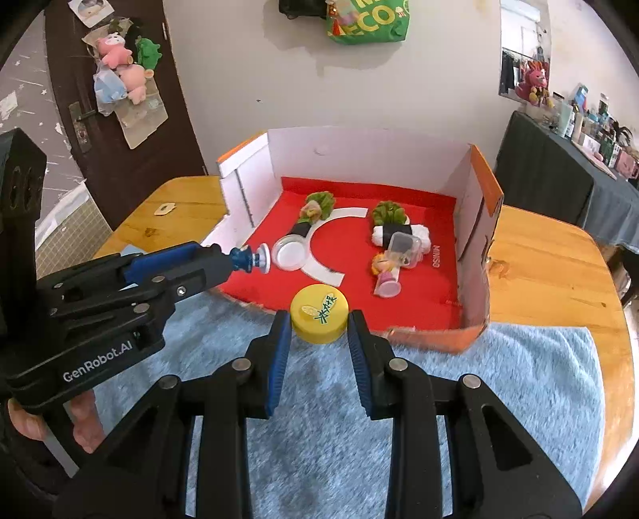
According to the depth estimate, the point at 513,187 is 859 millimetres from the camera.
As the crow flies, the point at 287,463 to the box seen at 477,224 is 269 millimetres.
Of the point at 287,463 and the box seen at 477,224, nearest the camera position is the point at 287,463.
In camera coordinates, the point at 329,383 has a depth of 180 millimetres.
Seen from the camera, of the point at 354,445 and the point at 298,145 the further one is the point at 298,145.
